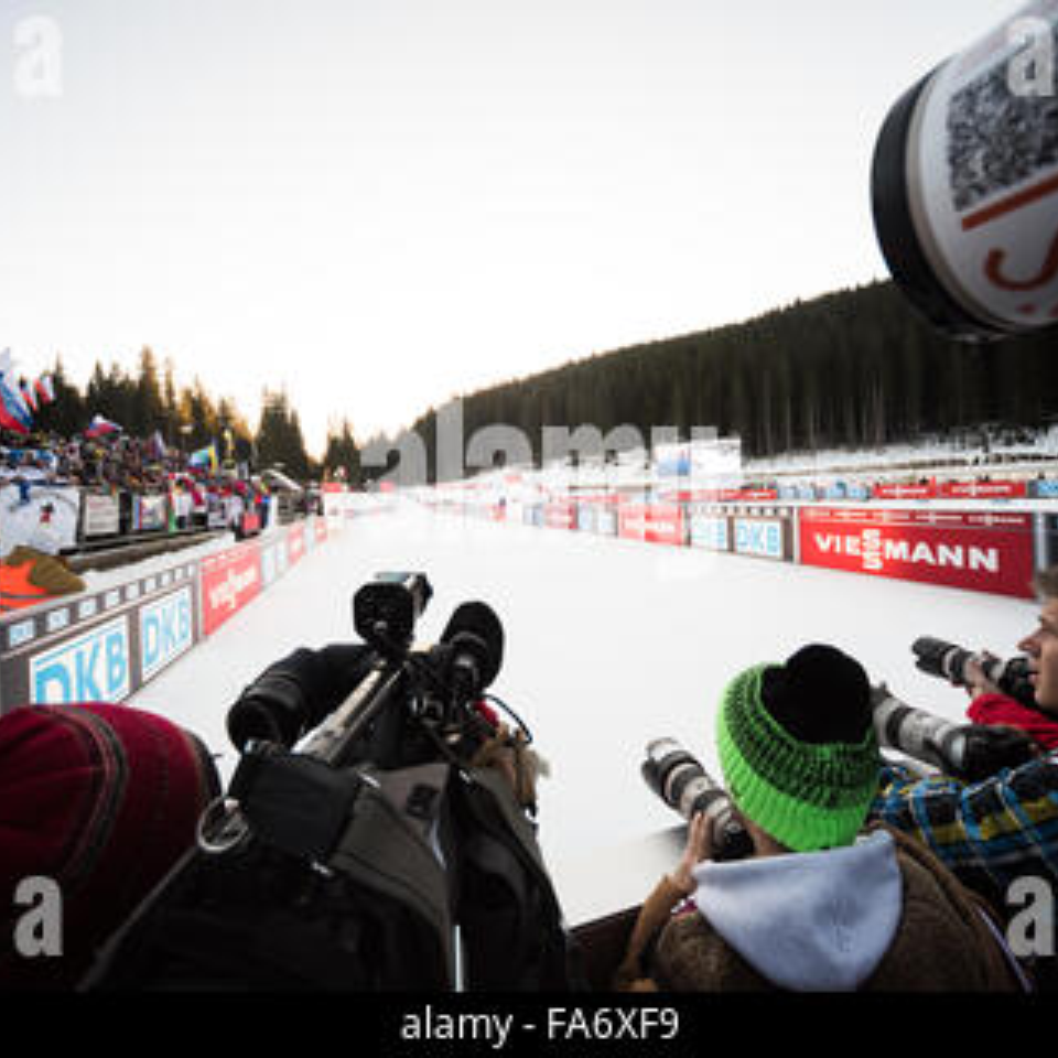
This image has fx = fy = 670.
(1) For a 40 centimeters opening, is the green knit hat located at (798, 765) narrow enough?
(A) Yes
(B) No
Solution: A
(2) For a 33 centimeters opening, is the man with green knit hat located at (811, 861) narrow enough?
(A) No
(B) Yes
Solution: A
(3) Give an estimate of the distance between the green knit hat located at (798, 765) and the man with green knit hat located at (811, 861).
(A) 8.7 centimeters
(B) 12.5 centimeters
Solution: B
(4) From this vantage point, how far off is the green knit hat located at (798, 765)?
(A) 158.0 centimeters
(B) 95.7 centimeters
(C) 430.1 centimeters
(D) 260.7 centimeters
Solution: B
